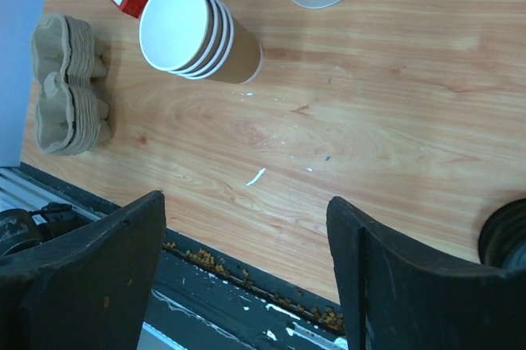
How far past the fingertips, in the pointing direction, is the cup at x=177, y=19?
228 mm
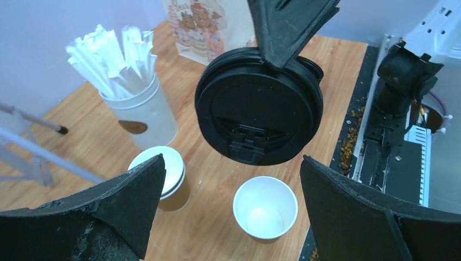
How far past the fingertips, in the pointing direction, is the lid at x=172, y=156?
124 mm
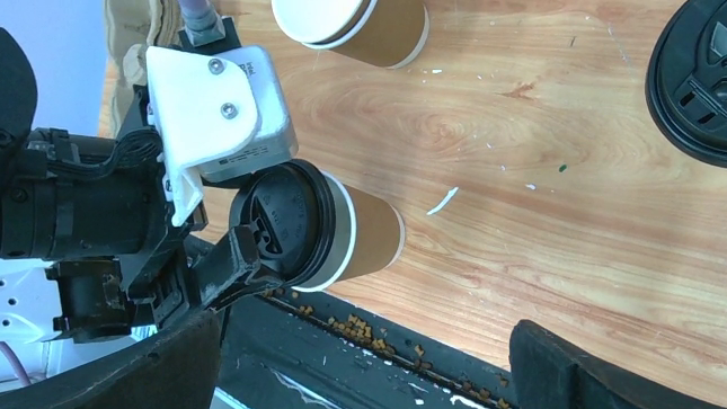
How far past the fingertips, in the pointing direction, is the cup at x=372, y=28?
259 mm
